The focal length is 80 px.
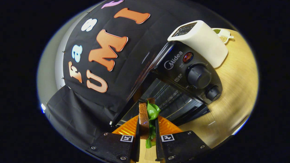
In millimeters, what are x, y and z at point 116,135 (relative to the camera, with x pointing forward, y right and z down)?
(58, -32, 67)

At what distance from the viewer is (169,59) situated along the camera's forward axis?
0.087m

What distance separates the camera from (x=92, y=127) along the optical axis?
0.610m

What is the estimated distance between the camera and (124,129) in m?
0.081

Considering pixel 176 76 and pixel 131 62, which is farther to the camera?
pixel 131 62

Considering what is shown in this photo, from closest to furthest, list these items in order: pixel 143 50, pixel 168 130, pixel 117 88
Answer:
pixel 168 130 → pixel 143 50 → pixel 117 88

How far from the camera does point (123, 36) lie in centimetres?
45.5

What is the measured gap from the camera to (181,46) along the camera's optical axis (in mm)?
76

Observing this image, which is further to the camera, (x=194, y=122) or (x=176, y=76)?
(x=194, y=122)

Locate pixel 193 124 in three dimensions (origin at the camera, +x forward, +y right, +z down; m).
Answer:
(0.148, 0.136, 0.136)

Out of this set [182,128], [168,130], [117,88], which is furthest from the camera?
[117,88]

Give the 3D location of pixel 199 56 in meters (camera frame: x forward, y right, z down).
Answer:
(0.077, 0.073, -0.040)

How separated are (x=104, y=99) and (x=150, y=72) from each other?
94.0 centimetres

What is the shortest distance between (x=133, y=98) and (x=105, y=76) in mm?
642

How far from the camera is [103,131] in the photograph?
0.648 metres

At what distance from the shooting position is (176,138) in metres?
0.050

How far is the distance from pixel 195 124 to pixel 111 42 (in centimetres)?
71.4

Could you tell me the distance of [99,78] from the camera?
672 mm

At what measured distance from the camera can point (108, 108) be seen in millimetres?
921

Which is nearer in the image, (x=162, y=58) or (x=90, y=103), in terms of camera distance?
(x=162, y=58)

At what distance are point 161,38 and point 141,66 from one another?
0.943ft

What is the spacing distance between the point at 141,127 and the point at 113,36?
0.641 m

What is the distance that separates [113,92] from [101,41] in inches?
23.16
